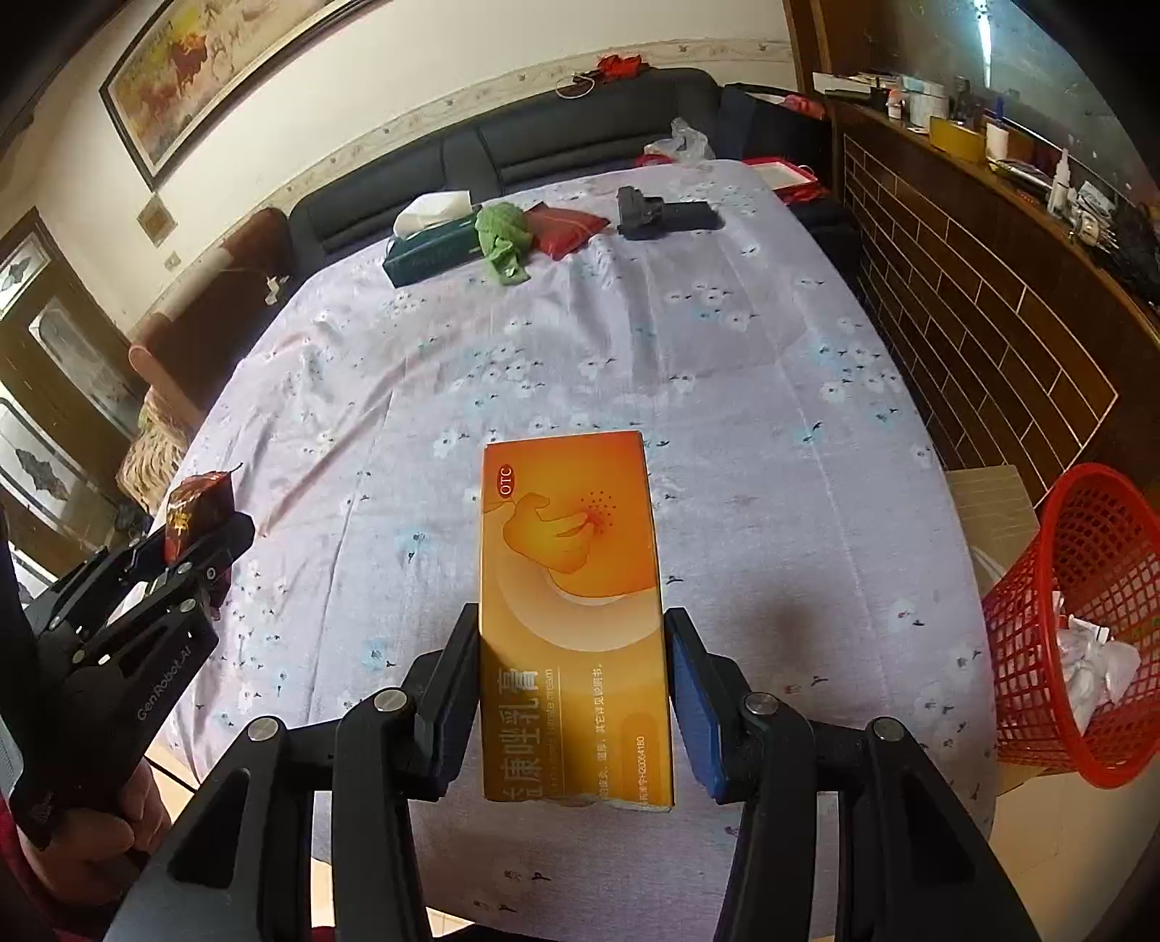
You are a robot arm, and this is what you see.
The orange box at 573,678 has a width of 43 mm.
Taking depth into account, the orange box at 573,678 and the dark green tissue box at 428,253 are 569 mm apart.
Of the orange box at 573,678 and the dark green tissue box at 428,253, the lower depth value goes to the orange box.
